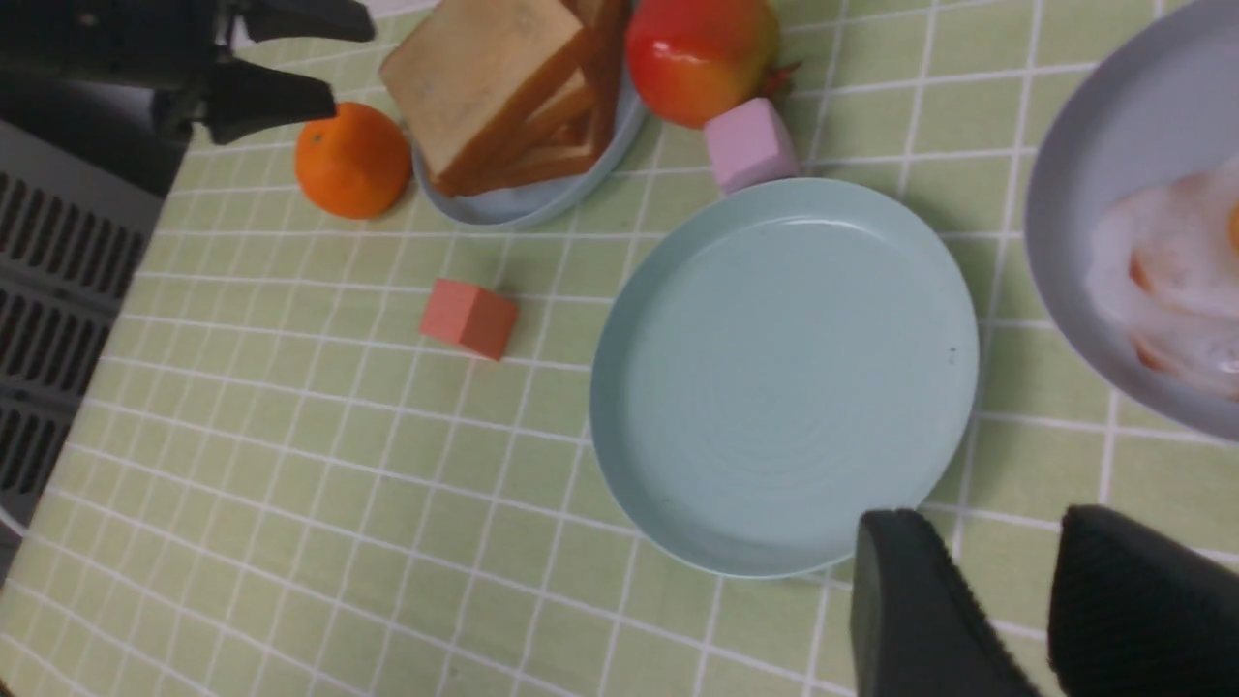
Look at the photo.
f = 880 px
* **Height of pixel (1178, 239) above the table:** 2 cm
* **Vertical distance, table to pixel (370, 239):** 0 cm
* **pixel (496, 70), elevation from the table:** 7 cm
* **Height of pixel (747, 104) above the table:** 4 cm
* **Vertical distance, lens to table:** 36 cm
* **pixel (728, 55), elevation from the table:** 6 cm
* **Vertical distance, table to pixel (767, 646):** 0 cm
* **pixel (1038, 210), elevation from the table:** 2 cm
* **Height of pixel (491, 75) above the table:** 7 cm
